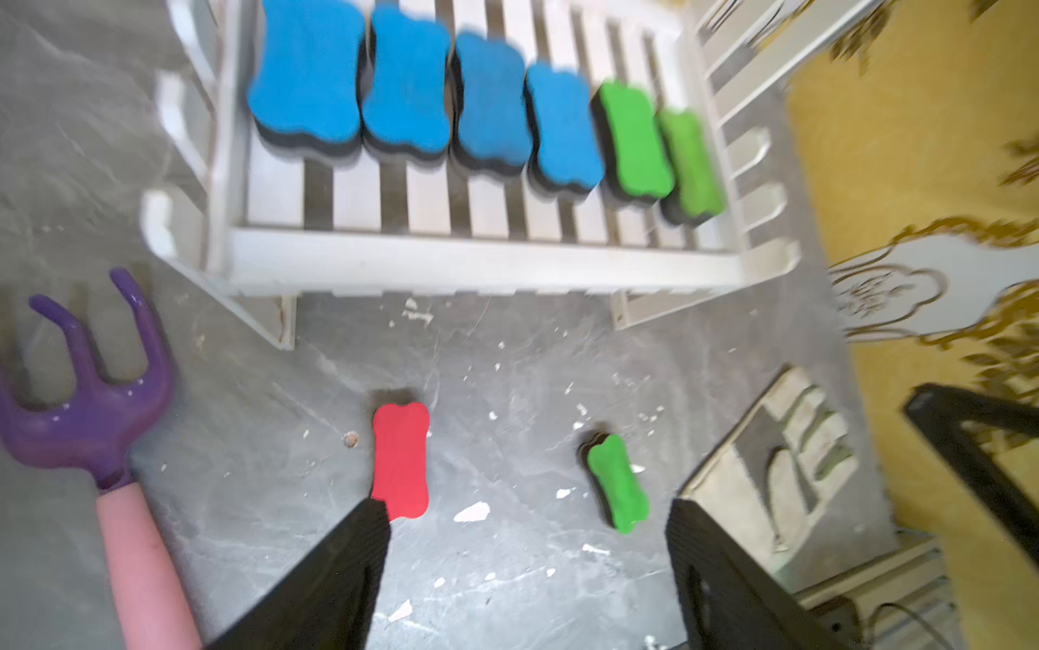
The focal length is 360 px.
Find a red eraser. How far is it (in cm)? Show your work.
Pixel: (402, 423)
Edge pixels: (374, 461), (426, 461)
Span in the image = 426 - 374 = 52 px
True span ~ 3.4 cm
Depth = focal length * true span / span in the image = 360 * 3.4 / 52 = 23.5 cm
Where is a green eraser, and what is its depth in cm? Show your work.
Pixel: (694, 201)
Edge pixels: (689, 111), (693, 223)
Span in the image = sqrt((693 - 689)**2 + (223 - 111)**2) = 112 px
True span ~ 7.2 cm
Depth = focal length * true span / span in the image = 360 * 7.2 / 112 = 23.1 cm
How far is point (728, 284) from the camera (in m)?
0.231
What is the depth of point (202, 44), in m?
0.124
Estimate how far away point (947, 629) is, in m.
0.457
